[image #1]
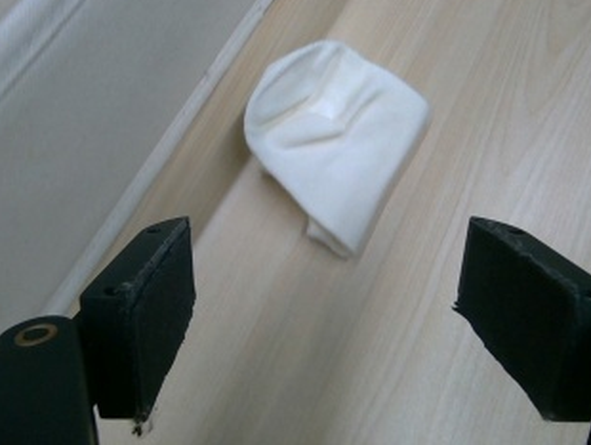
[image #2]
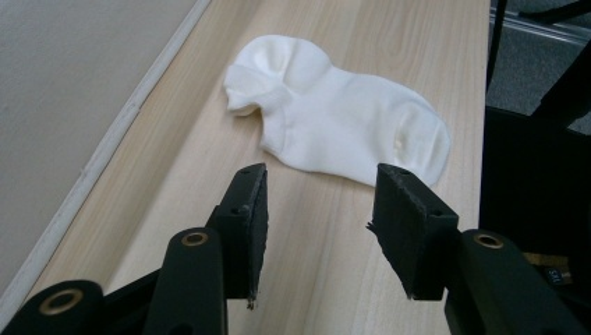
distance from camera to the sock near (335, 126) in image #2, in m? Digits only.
0.199
